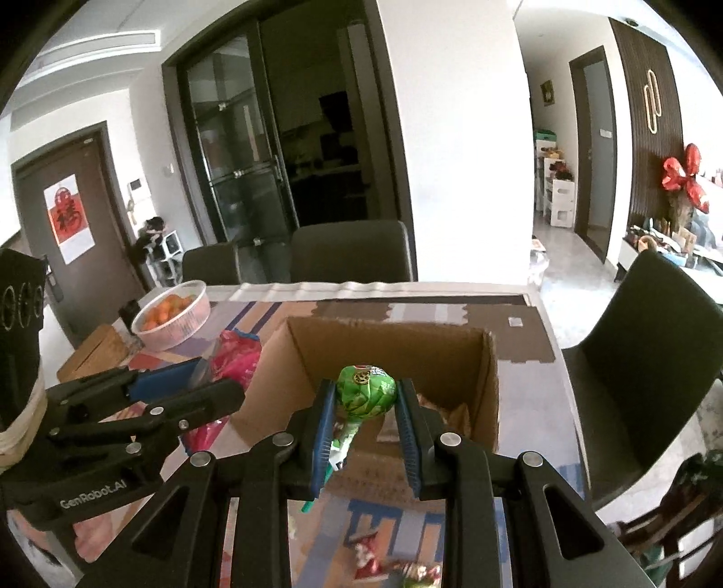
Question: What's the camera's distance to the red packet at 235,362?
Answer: Somewhere near 0.135 metres.

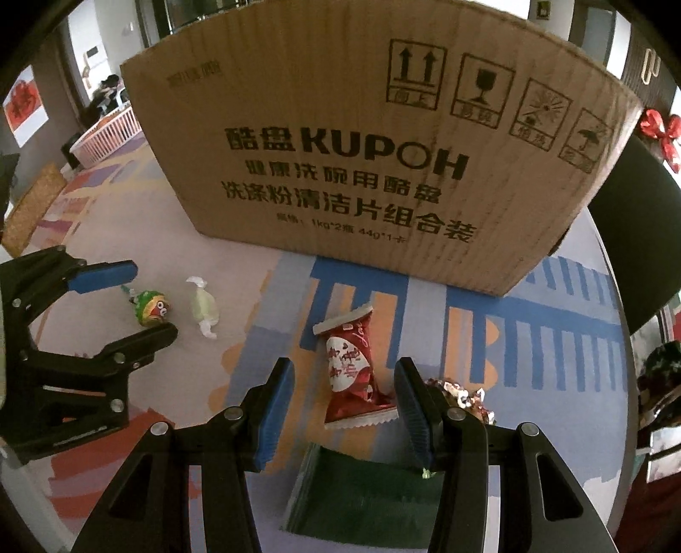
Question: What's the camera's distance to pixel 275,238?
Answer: Somewhere near 0.161 metres.

